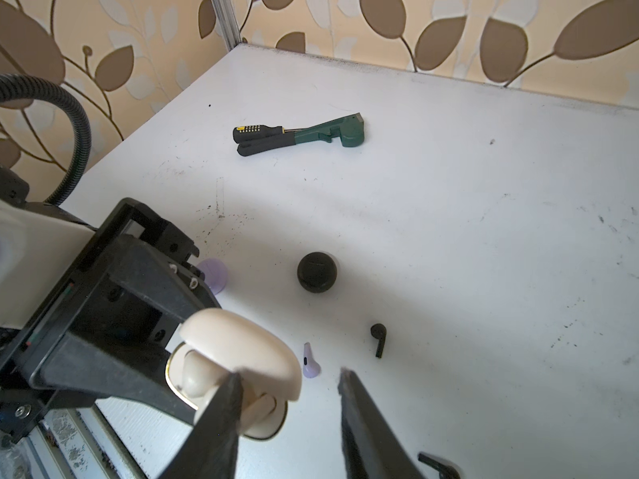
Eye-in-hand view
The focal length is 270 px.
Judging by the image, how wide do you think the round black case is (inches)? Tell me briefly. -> About 1.9 inches, judging by the image.
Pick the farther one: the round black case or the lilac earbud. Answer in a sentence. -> I think the round black case.
